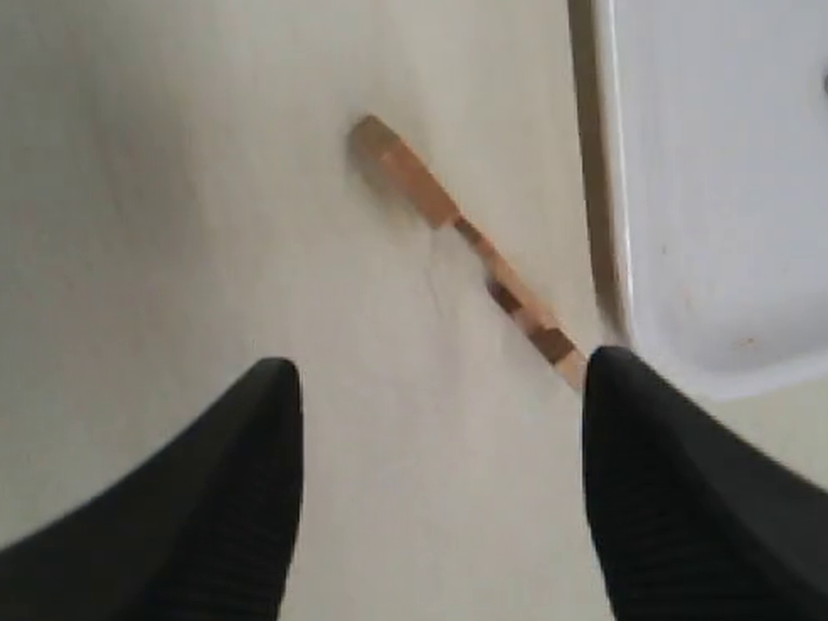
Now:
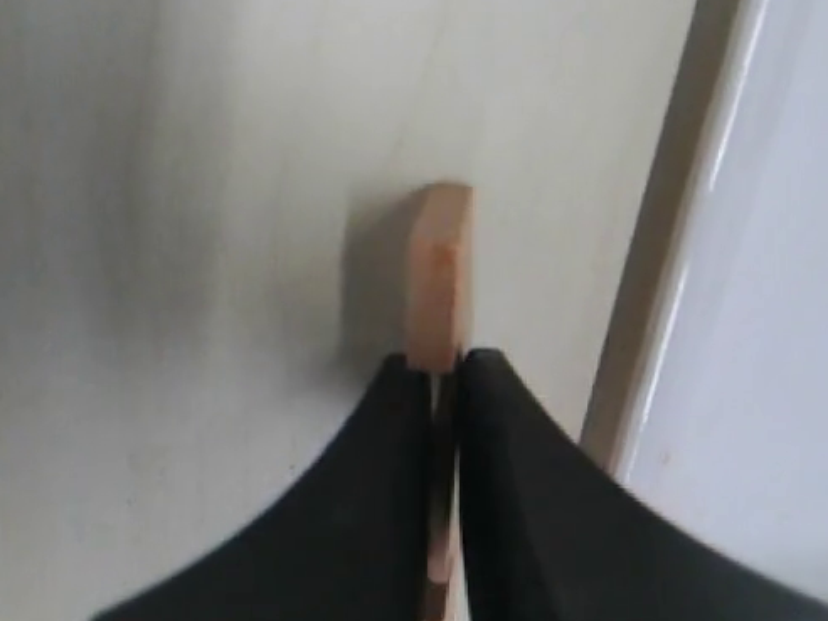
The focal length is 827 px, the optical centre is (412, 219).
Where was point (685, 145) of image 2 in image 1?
[587, 5]
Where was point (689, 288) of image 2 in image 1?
[626, 111]
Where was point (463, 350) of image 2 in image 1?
[459, 204]
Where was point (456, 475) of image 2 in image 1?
on the gripper
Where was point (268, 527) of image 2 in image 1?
on the gripper
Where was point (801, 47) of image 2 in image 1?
out of view
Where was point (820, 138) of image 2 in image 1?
out of view
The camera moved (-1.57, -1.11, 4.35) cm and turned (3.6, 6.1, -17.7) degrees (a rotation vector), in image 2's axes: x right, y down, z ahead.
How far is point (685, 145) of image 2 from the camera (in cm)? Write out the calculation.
Match in image 1: (587, 5)
Lens distortion: small
Without the rotation = (587, 5) rotated by (-3.6, -6.1, 17.7) degrees = (543, 110)
Parallax in x = 543 − 685 = -142 px
Pixels from centre = 543 − 412 = 131 px
Depth = (focal length × move right − pixels from centre × move ahead) / parallax = (827 × (-1.57) − 131 × 4.35) / (-142) = (-1298.39 − 569.85) / (-142) = -1868.24 / (-142) = 13.2 cm
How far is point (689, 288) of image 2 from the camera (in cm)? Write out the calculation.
Match in image 1: (626, 111)
Lens distortion: small
Without the rotation = (626, 111) rotated by (-3.6, -6.1, 17.7) degrees = (549, 219)
Parallax in x = 549 − 689 = -140 px
Pixels from centre = 549 − 412 = 137 px
Depth = (focal length × move right − pixels from centre × move ahead) / parallax = (827 × (-1.57) − 137 × 4.35) / (-140) = (-1298.39 − 595.95) / (-140) = -1894.34 / (-140) = 13.5 cm
